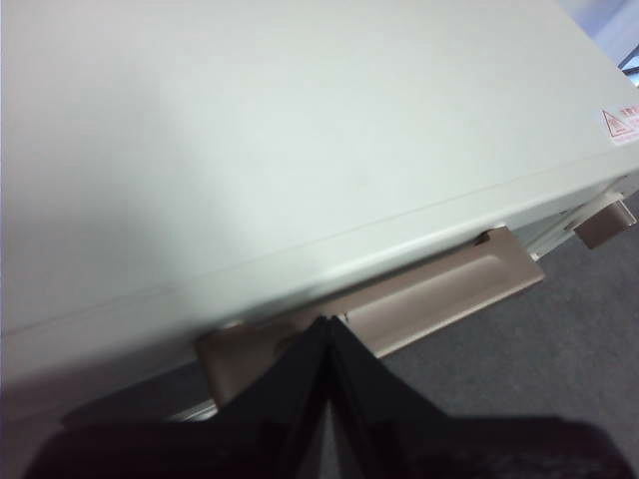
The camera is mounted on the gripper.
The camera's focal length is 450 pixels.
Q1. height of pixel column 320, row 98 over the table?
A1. Its height is 0.0 cm.

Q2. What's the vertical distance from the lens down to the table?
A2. The camera is at 11.8 cm.

